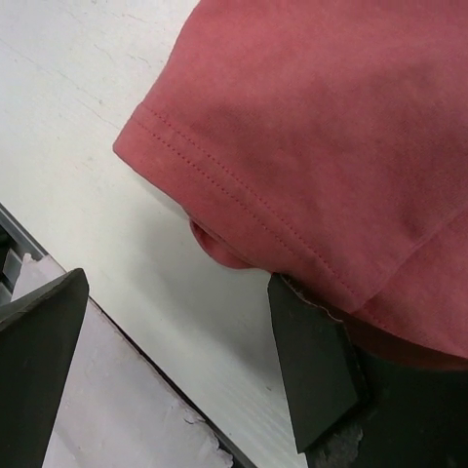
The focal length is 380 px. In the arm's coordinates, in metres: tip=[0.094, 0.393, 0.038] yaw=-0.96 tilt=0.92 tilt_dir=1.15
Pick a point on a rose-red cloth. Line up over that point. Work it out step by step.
Rose-red cloth: pixel (324, 136)
Where the gripper would land: (205, 272)
Error right in the picture: about 0.051 m
Error up in the picture: about 0.053 m
Picture right, in the arm's axes = (cos(yaw), sin(yaw)) = (cos(-0.96), sin(-0.96)) = (0.574, -0.819)
Picture up, in the arm's axes = (-sin(yaw), cos(yaw)) = (0.819, 0.574)
Move = error right * picture right + error up * picture up = 0.051 * (0.574, -0.819) + 0.053 * (0.819, 0.574) = (0.073, -0.011) m
New position = tip + move = (0.094, 0.393) + (0.073, -0.011) = (0.167, 0.382) m
Distance to move = sqrt(0.073^2 + (-0.011)^2) = 0.074 m
Lined up before moving (within 0.02 m)? 0.074 >= 0.02, so no
